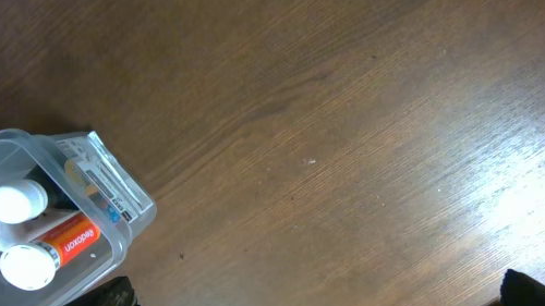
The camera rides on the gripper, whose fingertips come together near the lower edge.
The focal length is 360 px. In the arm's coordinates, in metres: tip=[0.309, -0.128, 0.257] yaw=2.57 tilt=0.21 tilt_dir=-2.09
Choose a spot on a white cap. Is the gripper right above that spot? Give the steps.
White cap: pixel (17, 200)
Where the gripper would land: (308, 145)
Error right in the image: about -0.208 m
Error up in the image: about -0.026 m
Image right, in the arm's axes = (cos(yaw), sin(yaw)) = (cos(2.57), sin(2.57)) = (-0.841, 0.541)
Image up, in the arm's axes = (-sin(yaw), cos(yaw)) = (-0.541, -0.841)
Move = error right * image right + error up * image up = -0.208 * (-0.841, 0.541) + (-0.026) * (-0.541, -0.841) = (0.189, -0.091) m
Goal = tip + move = (0.309, -0.128) + (0.189, -0.091) = (0.498, -0.219) m
Length of the move = sqrt(0.189^2 + (-0.091)^2) = 0.210 m
Lined up (within 0.02 m)? 0.210 >= 0.02, so no
